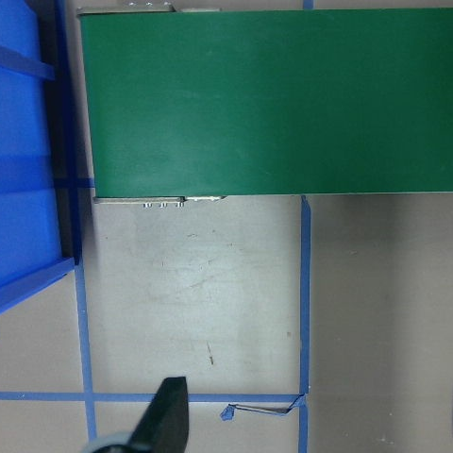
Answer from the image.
1. Relative to the gripper, is the blue bin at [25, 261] on the left? Answer yes or no.
Yes
2. How far ahead of your fingertips is the blue bin, counting only the way the gripper faces (centimeters)?
Roughly 22.9 centimeters
